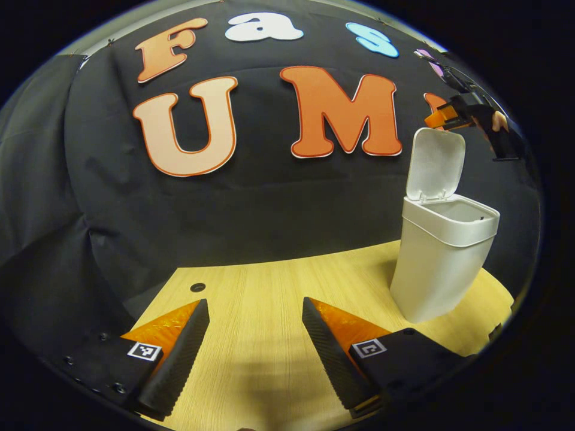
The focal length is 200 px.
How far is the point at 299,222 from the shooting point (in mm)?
582

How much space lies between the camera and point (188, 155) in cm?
43.6

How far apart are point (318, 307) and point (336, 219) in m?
0.476

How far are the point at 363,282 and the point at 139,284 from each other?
2.414 ft

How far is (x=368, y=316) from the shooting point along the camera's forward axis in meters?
0.388

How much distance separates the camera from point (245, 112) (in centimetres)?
41.6

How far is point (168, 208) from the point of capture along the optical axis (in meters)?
0.500

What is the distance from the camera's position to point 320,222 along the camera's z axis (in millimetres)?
580

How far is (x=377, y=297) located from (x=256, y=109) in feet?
2.105

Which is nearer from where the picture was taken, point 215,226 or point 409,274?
point 409,274

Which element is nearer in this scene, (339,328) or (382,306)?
(339,328)

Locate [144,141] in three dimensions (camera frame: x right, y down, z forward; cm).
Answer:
(-39.8, -25.2, 40.0)

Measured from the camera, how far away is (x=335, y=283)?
0.532 metres

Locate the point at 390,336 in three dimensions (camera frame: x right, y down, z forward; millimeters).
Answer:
(59, 69, 70)

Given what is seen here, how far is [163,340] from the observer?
66mm

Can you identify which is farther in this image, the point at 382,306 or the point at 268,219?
the point at 268,219

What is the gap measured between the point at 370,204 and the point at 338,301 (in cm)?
34.6

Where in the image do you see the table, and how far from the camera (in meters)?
[266, 311], 0.438 meters
